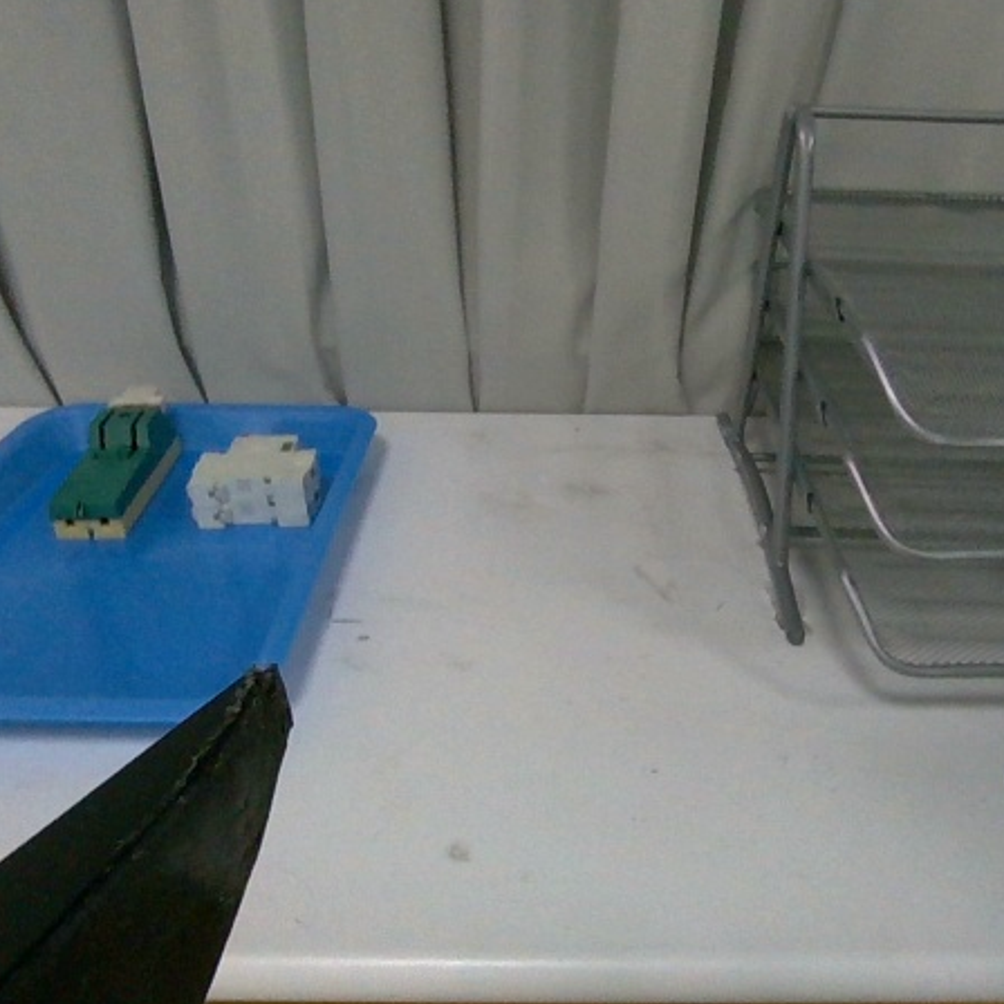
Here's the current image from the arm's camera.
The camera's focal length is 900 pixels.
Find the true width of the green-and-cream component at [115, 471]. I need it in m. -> The green-and-cream component at [115, 471]: about 0.055 meters.
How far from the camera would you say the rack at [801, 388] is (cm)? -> Close to 52.6 centimeters.
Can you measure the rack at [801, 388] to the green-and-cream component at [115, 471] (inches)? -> It comes to 18.0 inches.
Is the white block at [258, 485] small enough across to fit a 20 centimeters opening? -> Yes.
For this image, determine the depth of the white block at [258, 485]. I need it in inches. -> Looks like 23.3 inches.
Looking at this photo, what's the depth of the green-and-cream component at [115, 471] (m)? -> Close to 0.611 meters.
